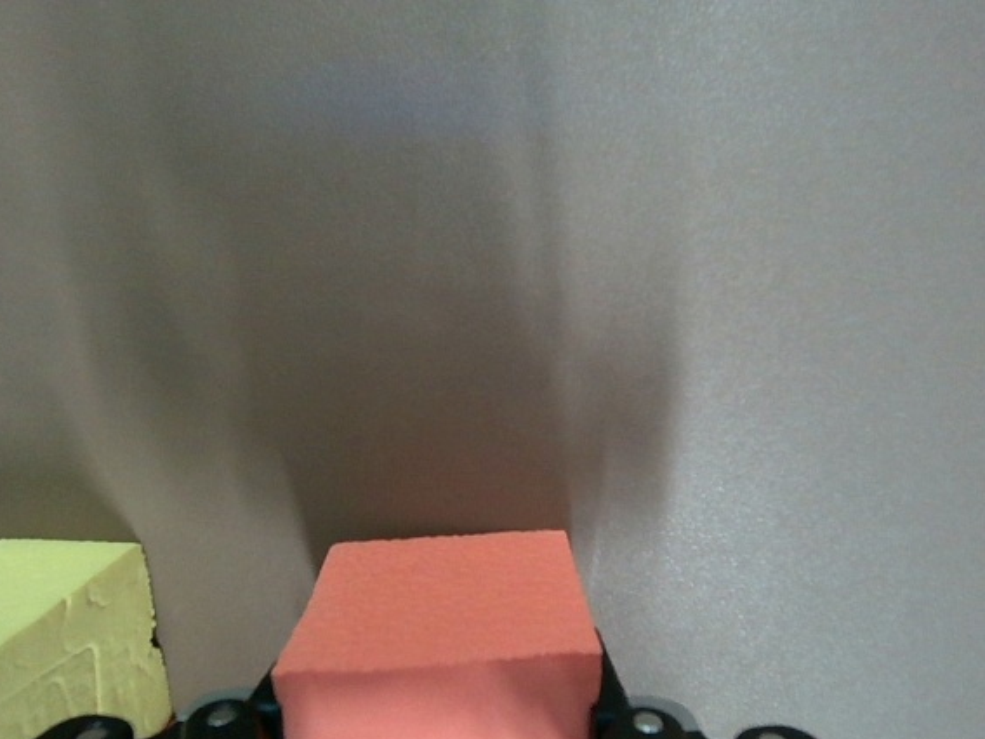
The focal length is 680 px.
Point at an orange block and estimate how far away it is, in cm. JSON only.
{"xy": [436, 677], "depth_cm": 11.6}
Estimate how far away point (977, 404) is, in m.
0.15
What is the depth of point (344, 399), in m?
0.17
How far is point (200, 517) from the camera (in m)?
0.18
